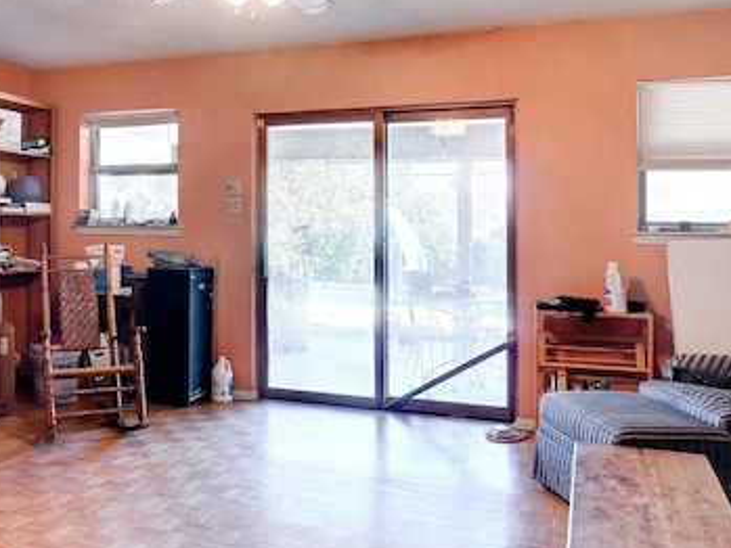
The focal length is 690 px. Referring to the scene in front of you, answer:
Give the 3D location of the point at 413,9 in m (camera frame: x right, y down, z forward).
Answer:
(0.26, -1.48, 3.88)

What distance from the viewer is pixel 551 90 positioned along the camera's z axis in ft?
13.9

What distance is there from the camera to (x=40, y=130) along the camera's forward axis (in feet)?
17.0

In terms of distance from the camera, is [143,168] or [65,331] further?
[143,168]

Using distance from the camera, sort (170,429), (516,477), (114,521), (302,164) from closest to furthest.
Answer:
(114,521) < (516,477) < (170,429) < (302,164)

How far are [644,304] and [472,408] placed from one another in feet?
4.01

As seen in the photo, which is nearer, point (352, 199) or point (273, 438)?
point (273, 438)

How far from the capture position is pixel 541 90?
4265 millimetres

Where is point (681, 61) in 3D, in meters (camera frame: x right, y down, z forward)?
(1.76, -1.20, 4.05)

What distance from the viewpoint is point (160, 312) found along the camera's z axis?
4.61m

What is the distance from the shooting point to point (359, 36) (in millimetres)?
4419

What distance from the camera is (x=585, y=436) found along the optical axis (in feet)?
9.79

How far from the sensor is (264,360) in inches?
194

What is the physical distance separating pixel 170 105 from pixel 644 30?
3129mm

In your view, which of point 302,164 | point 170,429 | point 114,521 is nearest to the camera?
point 114,521

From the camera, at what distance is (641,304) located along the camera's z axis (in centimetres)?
405

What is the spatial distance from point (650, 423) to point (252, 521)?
1631 mm

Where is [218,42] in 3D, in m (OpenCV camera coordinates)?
(-0.99, -1.55, 4.52)

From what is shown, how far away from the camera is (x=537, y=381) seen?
4.22 metres

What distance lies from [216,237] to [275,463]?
76.0 inches

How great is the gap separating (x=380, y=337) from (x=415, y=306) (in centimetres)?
32

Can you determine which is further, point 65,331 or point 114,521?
point 65,331

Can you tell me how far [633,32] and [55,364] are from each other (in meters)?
4.09
